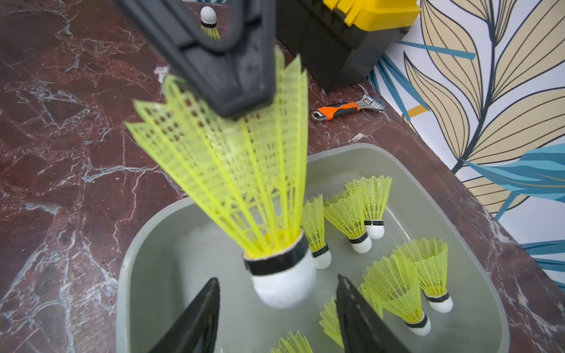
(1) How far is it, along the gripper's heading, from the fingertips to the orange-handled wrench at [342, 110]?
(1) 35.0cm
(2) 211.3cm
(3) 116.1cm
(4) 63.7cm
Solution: (1)
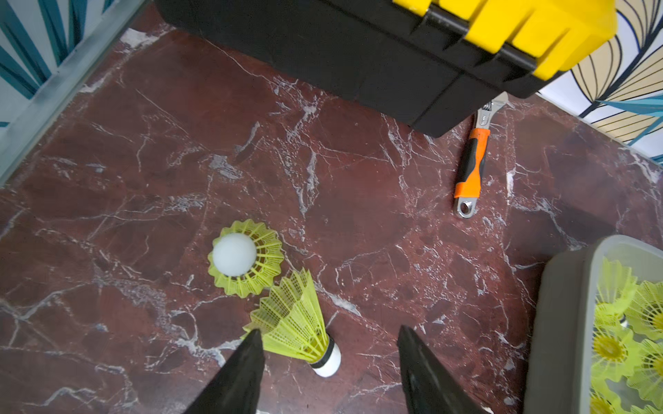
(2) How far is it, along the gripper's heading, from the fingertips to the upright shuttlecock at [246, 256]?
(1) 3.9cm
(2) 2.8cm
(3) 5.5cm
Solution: (3)
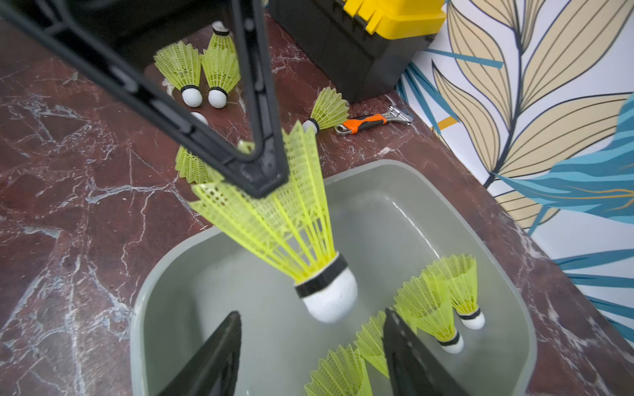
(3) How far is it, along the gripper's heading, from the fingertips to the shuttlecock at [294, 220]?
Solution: 1.7cm.
